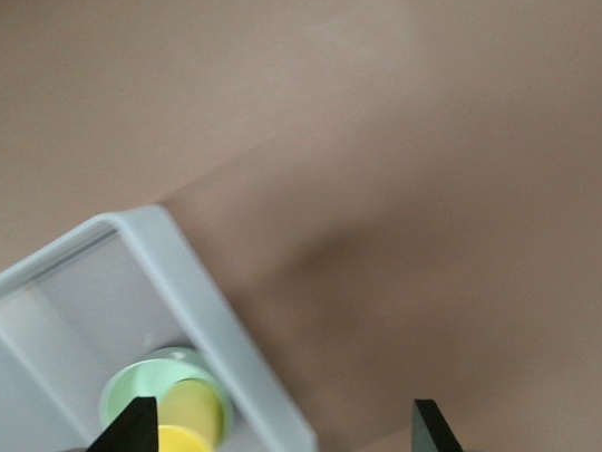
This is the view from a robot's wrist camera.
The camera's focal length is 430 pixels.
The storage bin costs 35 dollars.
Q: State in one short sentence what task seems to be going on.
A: The gripper seems to be placing cup-like objects into a bin or picking them out of it.
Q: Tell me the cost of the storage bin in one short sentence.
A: The storage bin costs 35 dollars.
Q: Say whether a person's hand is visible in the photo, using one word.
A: No
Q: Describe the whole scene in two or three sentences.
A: A pale grey-blue bin sits on a plain brownish surface, with a light green cup-like object and a yellow one inside it. Two dark gripper fingers show at the bottom edge of the photo. The image is slightly blurry, and soft shadows fall across the surface to the right of the bin.
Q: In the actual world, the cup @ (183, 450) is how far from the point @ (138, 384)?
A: 10.1cm.
